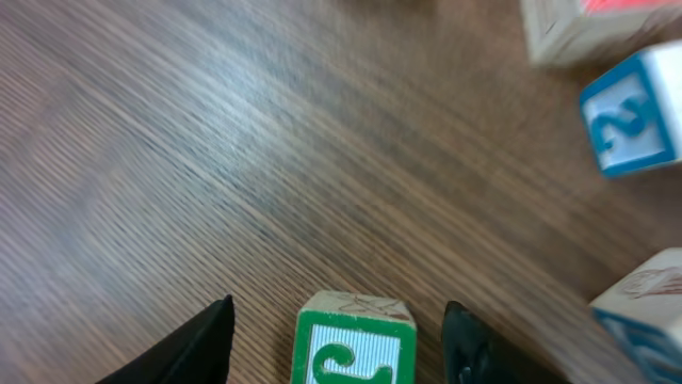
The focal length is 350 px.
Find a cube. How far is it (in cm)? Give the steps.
Position in the image: (356, 329)
Endpoints: (295, 337), (416, 337)
Size in the image = 416 - 295 = 121 px
Real size ≈ 3.0 cm
Depth = focal length × real size / size in the image = 350 × 3.0 / 121 = 8.7 cm
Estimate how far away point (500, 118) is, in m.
0.120
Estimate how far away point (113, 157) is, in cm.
13.4
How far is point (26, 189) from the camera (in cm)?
13.6
